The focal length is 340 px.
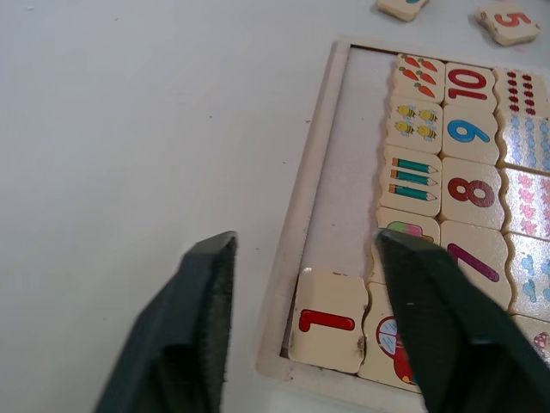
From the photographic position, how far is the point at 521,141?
6.71 inches

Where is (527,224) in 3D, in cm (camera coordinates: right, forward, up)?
(11.2, 14.8, -0.8)

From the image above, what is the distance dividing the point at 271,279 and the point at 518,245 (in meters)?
0.107

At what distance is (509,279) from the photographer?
13.7 cm

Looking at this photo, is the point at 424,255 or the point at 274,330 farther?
the point at 274,330

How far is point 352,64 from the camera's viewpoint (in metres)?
0.202

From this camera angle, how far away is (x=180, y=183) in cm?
16.0

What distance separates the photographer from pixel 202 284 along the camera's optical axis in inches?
2.59

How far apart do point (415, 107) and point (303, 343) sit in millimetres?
136

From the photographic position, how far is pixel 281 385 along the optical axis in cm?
12.0

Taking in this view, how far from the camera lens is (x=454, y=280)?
0.068 metres

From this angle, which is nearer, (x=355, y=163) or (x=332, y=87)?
(x=355, y=163)

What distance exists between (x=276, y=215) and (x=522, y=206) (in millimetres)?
113

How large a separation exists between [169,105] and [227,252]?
0.131m

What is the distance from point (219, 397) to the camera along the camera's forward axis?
0.222 ft

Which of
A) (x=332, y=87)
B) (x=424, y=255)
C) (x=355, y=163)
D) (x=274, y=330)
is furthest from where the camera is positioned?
(x=332, y=87)

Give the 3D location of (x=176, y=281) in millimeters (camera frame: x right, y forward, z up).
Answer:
(-19, 67, -15)

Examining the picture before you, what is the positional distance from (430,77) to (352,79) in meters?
0.045

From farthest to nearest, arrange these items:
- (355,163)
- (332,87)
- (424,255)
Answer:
1. (332,87)
2. (355,163)
3. (424,255)

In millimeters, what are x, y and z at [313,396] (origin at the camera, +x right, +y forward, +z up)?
(14, 118, -67)

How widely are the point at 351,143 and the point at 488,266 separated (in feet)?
0.270

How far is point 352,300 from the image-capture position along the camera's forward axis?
0.431 feet

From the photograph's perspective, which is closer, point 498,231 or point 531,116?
point 498,231
